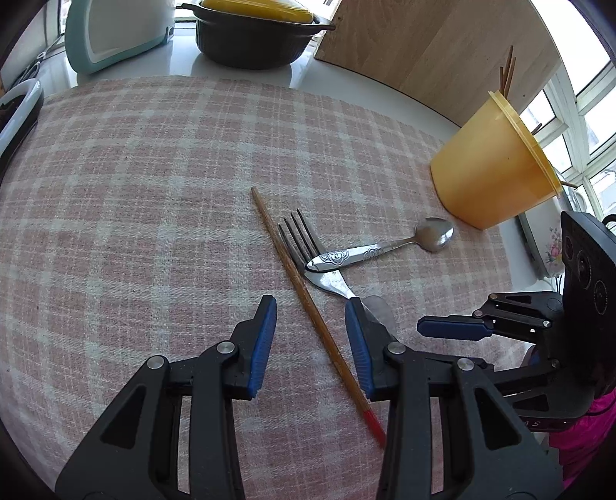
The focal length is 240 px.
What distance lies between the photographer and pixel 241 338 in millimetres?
83

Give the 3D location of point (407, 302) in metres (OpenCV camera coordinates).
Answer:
(0.080, 0.048, 0.177)

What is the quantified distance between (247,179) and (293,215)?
4.3cm

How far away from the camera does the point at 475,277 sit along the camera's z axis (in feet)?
0.747

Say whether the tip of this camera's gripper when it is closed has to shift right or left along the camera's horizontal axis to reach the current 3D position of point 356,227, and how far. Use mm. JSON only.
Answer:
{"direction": "right", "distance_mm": 38}

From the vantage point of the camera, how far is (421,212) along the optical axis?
0.740 ft

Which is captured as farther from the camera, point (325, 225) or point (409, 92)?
point (409, 92)

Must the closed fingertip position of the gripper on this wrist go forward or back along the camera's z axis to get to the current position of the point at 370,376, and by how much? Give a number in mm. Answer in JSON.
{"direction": "back", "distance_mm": 63}

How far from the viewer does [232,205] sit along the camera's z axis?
15.3cm

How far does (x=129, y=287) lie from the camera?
0.109m

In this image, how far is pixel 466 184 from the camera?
211 mm

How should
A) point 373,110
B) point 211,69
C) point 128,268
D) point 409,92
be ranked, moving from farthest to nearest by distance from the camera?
1. point 409,92
2. point 373,110
3. point 211,69
4. point 128,268

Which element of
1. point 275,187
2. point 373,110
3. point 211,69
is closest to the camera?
point 275,187

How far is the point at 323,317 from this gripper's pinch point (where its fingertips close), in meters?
0.024

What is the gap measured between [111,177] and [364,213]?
204 millimetres

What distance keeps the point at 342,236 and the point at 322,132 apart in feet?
0.368

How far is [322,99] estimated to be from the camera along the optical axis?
0.241m

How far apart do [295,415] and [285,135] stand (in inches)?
8.51

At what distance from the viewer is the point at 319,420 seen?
11.9cm

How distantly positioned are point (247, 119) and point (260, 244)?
0.122 metres

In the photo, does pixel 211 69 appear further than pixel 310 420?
Yes

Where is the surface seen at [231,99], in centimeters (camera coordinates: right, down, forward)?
(-7.5, -14.1, 19.2)

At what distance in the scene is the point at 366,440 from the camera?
12.1 cm

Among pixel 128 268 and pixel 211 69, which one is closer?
pixel 128 268

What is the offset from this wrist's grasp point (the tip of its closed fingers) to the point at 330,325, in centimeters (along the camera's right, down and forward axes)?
(1.5, 1.9, 1.7)

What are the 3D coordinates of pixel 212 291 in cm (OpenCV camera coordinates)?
(-5.6, 2.8, 12.9)

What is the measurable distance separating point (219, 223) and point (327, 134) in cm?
14.1
